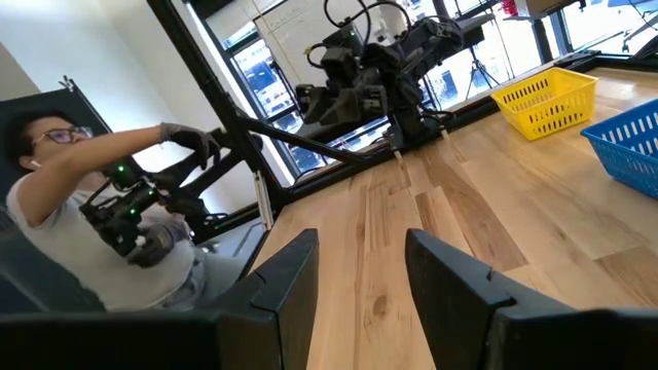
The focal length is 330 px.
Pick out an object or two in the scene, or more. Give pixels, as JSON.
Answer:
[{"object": "person", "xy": [58, 247]}]

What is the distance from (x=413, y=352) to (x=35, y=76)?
2845 millimetres

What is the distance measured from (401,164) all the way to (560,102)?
30.0cm

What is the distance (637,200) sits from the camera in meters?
0.316

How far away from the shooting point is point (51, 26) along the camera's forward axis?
2.323 meters

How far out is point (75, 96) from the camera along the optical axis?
2.236 meters

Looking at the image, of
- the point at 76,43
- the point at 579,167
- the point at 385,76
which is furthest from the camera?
the point at 76,43

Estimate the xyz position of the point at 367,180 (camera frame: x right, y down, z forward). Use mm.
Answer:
(66, -10, 712)

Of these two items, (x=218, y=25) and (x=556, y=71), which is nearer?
(x=556, y=71)

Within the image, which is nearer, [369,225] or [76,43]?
[369,225]

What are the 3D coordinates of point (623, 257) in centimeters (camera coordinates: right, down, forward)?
(23.7, 6.0, 27.3)

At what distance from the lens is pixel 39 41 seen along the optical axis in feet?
7.273

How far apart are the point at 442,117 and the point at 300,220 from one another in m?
0.384

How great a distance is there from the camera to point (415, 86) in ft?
2.330

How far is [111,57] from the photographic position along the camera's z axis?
8.833 feet

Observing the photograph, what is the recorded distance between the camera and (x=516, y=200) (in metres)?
0.405

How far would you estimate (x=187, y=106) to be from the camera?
119.14 inches

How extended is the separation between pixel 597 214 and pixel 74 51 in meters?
3.175
